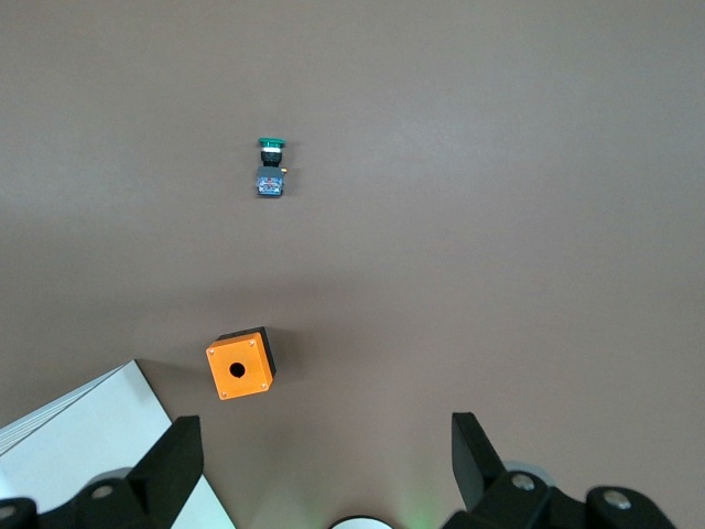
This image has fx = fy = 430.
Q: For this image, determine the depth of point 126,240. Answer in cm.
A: 63.2 cm
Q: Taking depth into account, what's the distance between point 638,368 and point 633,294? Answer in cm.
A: 11.9 cm
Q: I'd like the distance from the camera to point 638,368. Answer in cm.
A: 65.7 cm
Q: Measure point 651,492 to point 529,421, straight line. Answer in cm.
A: 24.1 cm
